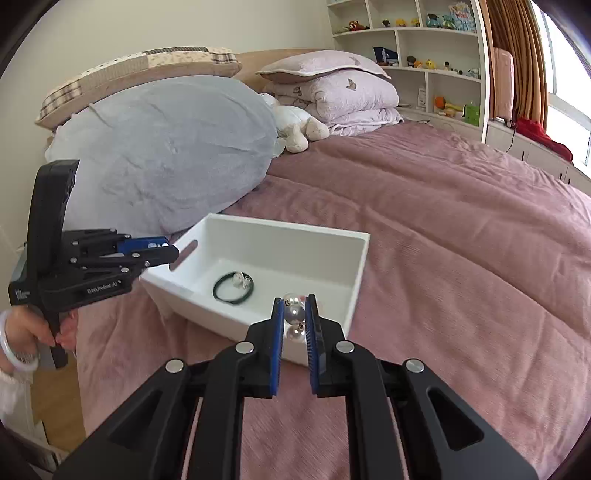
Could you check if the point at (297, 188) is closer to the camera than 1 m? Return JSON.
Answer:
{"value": true}
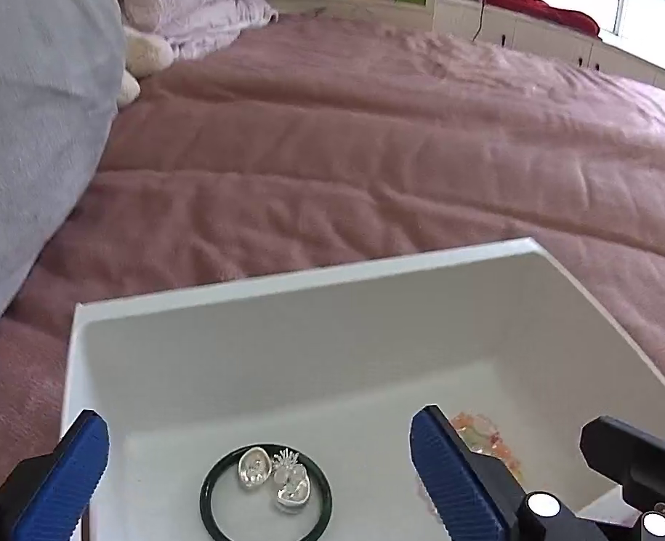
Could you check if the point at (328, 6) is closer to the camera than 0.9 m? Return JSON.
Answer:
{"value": false}
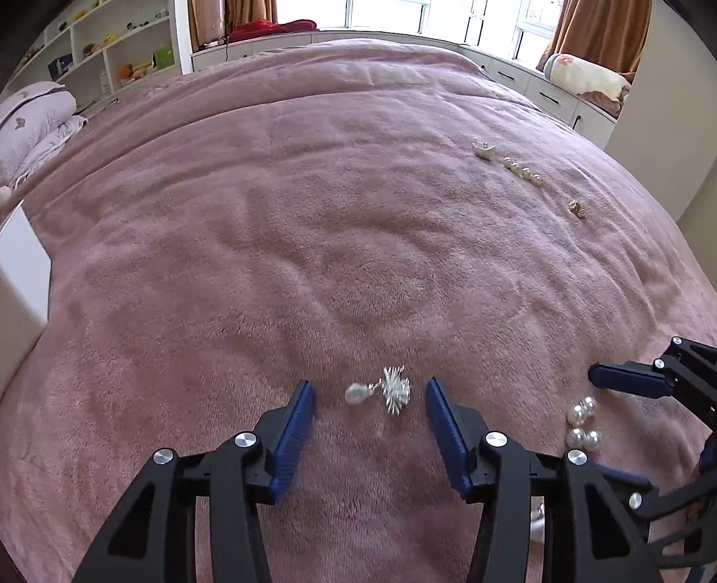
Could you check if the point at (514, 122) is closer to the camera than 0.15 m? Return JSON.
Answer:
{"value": false}
